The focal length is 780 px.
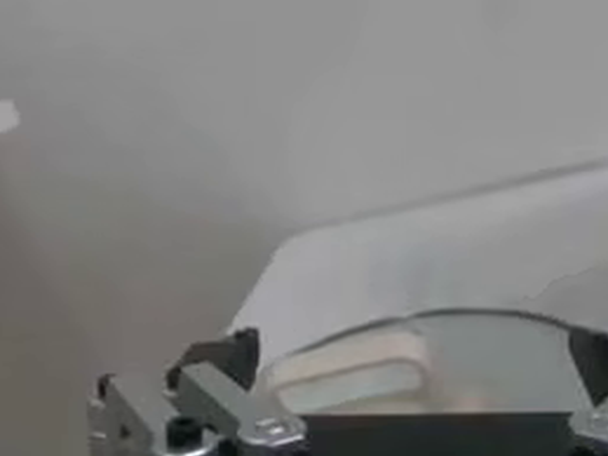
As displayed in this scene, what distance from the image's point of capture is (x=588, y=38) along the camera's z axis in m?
0.626

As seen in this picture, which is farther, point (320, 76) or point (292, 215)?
point (292, 215)

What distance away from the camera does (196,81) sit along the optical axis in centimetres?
72.9

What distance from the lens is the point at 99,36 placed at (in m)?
0.737

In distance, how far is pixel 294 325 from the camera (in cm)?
57.1

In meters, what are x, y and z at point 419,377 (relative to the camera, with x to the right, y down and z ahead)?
(0.054, 0.068, 0.361)

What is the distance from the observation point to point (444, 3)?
64.4 centimetres

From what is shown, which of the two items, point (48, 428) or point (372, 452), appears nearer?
point (372, 452)

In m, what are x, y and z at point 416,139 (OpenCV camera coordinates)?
(0.104, -0.081, 0.699)

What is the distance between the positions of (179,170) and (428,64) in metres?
0.267

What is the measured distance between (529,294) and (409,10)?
284 millimetres

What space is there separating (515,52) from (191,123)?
31.0 cm

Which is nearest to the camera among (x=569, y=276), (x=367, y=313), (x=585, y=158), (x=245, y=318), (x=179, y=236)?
(x=569, y=276)

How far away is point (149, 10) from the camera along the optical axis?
2.342 ft

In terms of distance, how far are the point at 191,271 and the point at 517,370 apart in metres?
0.456

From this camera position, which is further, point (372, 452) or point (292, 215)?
point (292, 215)

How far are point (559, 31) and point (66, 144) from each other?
487 millimetres

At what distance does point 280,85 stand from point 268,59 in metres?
0.026

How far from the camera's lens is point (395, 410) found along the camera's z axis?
1.203 ft

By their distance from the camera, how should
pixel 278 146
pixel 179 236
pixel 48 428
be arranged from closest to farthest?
pixel 278 146 → pixel 179 236 → pixel 48 428

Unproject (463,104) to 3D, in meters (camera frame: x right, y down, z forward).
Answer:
(0.143, -0.110, 0.675)

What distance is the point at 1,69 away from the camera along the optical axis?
30.57 inches

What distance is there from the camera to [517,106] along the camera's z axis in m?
0.664
